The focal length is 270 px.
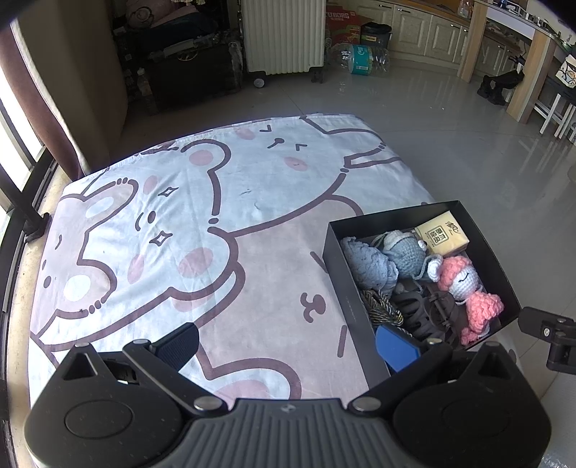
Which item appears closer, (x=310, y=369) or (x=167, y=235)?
(x=310, y=369)

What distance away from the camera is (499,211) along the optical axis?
0.63m

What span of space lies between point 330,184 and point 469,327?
293 millimetres

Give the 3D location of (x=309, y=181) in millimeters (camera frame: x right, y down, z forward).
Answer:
(36, -130, 415)

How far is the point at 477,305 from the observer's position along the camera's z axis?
248 millimetres

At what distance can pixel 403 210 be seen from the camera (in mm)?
297

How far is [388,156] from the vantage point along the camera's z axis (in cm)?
46.0

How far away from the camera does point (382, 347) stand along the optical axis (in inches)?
4.61

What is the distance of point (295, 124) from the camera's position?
50.0 centimetres

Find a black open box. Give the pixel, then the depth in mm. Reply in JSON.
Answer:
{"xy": [333, 248], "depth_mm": 284}

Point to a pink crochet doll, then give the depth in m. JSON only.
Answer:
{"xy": [464, 284], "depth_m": 0.265}

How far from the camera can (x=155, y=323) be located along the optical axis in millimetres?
296

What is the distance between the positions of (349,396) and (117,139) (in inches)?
43.90

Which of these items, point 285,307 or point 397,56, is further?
point 397,56

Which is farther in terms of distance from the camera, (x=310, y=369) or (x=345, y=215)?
(x=345, y=215)

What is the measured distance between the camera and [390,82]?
1104mm

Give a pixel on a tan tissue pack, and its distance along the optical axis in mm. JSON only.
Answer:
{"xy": [441, 234], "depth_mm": 308}

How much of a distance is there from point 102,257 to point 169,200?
5.76 inches

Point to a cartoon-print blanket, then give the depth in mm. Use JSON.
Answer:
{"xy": [180, 223], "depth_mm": 376}

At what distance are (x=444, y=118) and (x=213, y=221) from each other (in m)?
1.14

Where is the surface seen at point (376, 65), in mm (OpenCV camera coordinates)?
(459, -1014, 1053)
